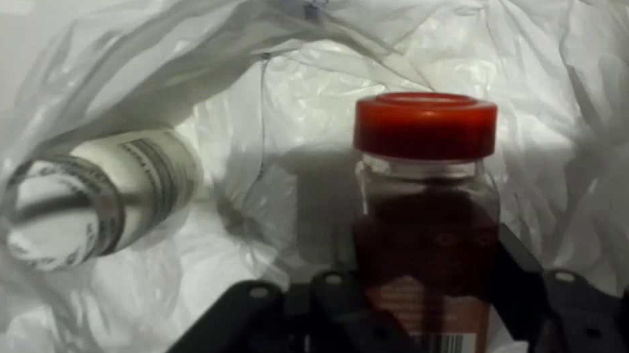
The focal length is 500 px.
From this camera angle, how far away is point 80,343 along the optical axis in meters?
0.258

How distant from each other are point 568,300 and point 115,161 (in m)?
0.155

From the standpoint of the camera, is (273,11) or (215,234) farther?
(215,234)

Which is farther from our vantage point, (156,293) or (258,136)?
(156,293)

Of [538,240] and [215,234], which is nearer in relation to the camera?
[538,240]

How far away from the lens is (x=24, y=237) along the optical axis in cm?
17.3

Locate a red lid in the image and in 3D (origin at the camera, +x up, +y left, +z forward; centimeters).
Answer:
(425, 132), at (1.2, -3.0, 13.5)

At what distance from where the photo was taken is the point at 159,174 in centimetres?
20.5

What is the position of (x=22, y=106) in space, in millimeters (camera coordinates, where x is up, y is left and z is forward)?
(23, 95, 166)

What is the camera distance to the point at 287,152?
0.231 meters

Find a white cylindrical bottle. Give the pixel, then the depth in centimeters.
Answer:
(141, 172), 19.4 centimeters

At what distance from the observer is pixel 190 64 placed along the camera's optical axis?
0.664ft

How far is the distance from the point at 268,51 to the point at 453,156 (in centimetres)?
11.6

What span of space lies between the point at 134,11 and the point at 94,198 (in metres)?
0.082

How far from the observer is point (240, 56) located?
0.219m

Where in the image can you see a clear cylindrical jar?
[428,203]

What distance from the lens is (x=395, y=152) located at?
14.0 cm

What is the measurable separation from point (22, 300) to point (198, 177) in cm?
9.1

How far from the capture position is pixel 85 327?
266 millimetres

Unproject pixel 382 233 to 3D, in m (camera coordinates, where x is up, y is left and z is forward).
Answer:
(-0.017, -0.020, 0.143)
